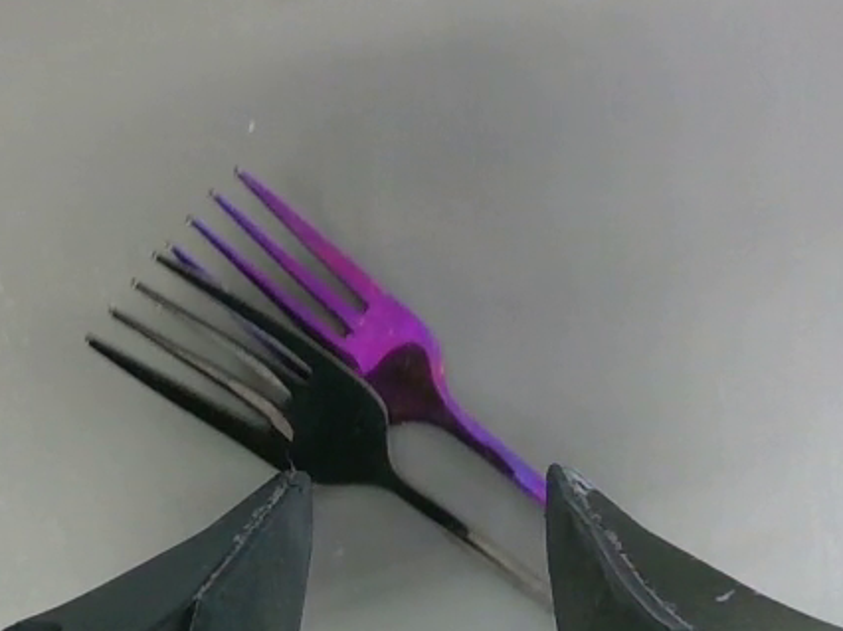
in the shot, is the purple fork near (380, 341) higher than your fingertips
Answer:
yes
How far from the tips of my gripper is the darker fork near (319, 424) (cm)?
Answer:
2.4 cm
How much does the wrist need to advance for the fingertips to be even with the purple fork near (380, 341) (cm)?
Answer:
2.3 cm
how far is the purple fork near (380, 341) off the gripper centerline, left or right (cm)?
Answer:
left by 0.9 cm
